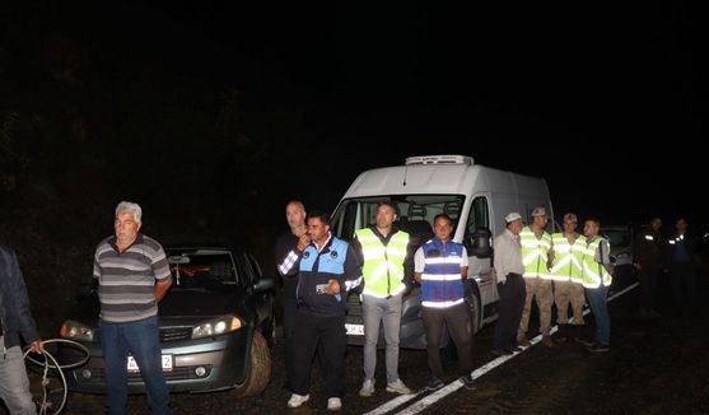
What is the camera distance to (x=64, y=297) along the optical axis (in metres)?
10.8

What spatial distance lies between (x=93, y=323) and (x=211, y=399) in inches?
54.5

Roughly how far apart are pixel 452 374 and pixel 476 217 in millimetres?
2400

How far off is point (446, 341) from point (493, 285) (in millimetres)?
1717

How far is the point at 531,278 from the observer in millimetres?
8799

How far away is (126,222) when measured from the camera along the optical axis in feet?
16.5

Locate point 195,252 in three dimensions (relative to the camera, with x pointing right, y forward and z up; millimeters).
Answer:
(-1863, 7171, -530)

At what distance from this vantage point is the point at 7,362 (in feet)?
13.7

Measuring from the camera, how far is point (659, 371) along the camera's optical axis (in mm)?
7274

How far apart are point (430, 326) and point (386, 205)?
1.41 metres

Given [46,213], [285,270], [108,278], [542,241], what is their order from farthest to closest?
[46,213], [542,241], [285,270], [108,278]

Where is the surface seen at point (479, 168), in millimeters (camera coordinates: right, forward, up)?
(1780, 8809, 552)

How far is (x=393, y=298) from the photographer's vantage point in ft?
20.7

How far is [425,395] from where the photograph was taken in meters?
6.26

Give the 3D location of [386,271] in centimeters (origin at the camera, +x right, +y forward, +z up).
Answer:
(32, 625, -66)

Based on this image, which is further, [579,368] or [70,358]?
[579,368]

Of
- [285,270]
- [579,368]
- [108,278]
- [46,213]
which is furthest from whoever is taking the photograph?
[46,213]

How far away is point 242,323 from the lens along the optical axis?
237 inches

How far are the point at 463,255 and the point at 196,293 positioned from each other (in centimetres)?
289

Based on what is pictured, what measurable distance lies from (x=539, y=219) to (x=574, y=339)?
1.87 m

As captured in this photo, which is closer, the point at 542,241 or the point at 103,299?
the point at 103,299

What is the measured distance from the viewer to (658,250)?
12.3 metres

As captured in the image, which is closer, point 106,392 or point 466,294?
point 106,392
